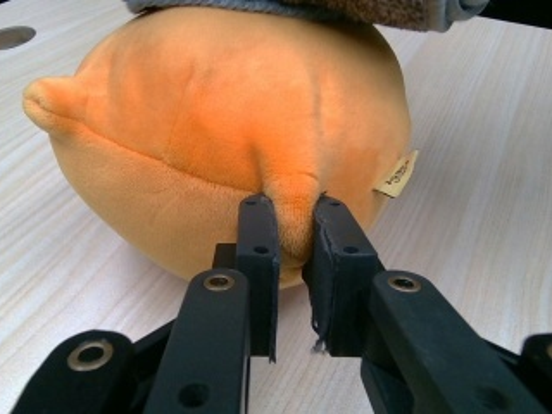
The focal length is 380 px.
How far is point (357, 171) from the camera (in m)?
0.111
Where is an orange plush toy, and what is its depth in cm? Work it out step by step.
Position in the image: (223, 106)
Opposite edges: (40, 127), (399, 161)
Size in pixels = √((399 − 40)² + (161 − 127)²) = 361 px
Real size ≈ 11.5 cm
Distance = focal length × real size / size in pixels = 380 × 11.5 / 361 = 12.1 cm
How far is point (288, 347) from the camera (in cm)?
14.7
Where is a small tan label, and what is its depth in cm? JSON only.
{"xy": [390, 185], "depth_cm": 12.8}
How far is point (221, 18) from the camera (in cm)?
12.6
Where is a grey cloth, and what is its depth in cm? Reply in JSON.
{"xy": [433, 19], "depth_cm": 12.5}
